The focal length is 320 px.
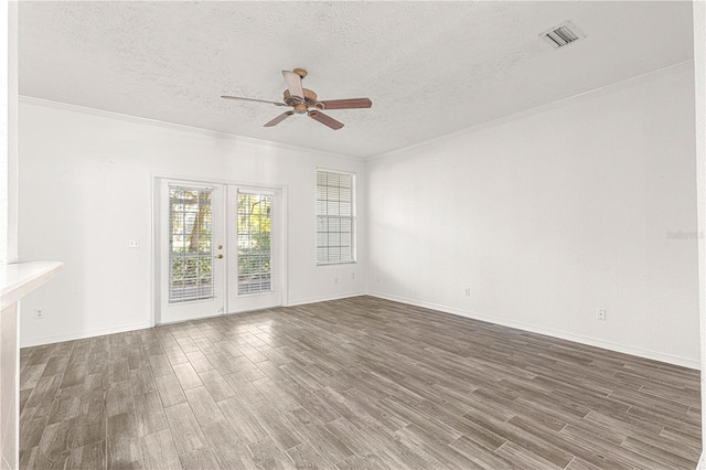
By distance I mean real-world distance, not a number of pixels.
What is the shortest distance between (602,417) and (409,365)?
4.95 ft

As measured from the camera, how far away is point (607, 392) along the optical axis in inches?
104

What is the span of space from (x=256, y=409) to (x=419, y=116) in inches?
158

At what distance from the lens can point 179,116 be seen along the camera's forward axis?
175 inches

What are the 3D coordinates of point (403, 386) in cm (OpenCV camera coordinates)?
(43, 129, 273)

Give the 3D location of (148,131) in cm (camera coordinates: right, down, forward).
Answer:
(-294, -148, 463)

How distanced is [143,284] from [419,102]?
452 centimetres

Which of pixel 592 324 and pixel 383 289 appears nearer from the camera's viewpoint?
pixel 592 324

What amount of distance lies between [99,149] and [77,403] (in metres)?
3.31

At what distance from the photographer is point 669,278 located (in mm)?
3281

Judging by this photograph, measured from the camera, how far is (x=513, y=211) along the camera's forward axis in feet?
14.9

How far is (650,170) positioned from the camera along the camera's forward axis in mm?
3393

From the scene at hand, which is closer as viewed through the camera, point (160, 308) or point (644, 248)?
point (644, 248)

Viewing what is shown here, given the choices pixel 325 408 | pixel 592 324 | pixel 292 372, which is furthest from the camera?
pixel 592 324

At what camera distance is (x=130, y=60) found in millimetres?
3039

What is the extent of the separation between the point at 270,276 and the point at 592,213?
16.0 feet

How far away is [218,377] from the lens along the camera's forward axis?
292 centimetres

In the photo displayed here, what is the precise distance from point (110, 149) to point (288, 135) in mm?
2462

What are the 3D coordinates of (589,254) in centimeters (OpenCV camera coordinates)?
(281, 23, 382)

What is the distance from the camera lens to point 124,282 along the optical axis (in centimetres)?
444

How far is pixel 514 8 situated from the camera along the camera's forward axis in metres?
2.40

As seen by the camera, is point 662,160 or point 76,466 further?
point 662,160

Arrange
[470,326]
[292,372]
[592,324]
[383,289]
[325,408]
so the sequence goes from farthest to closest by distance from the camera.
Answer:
[383,289], [470,326], [592,324], [292,372], [325,408]
